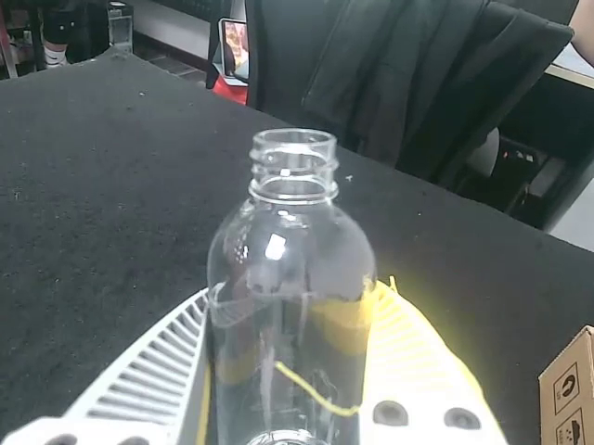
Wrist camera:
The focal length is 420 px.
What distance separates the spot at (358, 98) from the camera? 60.7 cm
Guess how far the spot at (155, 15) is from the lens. 214.6 cm
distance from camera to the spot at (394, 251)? 37.3 cm
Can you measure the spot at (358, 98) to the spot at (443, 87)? 11.3 cm
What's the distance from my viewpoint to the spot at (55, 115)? 44.5 cm
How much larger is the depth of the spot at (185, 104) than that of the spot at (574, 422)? 27.8 cm
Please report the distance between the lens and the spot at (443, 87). 56.4 cm
